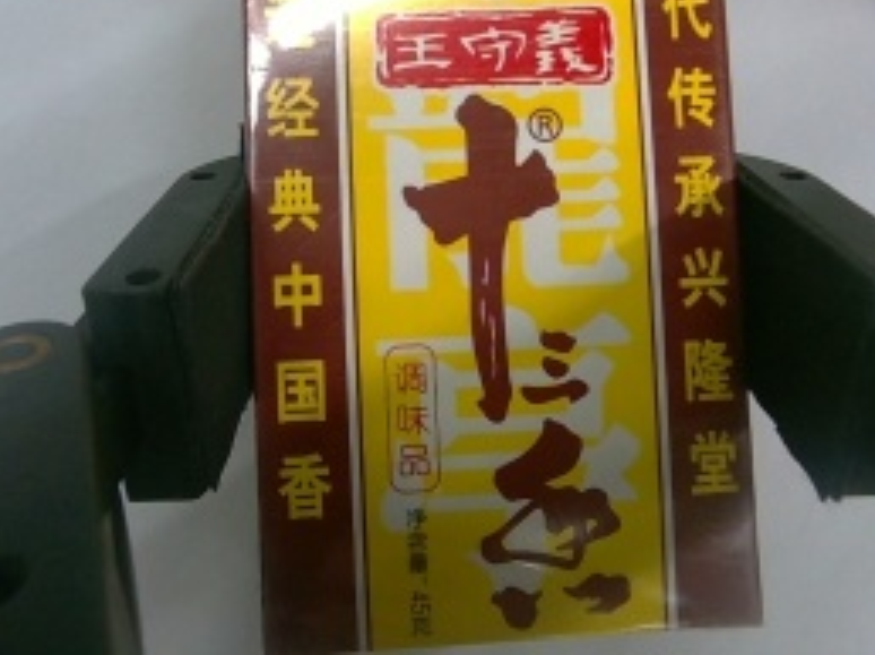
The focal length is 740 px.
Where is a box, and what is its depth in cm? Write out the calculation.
Location: (503, 432)
Edge pixels: (256, 247), (734, 229)
Apparent size = √((734 − 256)² + (247 − 229)²) = 478 px
True size ≈ 5.3 cm
Depth = focal length × true size ÷ apparent size = 740 × 5.3 ÷ 478 = 8.2 cm
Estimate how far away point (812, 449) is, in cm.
7.4
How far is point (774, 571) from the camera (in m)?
0.118
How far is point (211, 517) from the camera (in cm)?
10.4
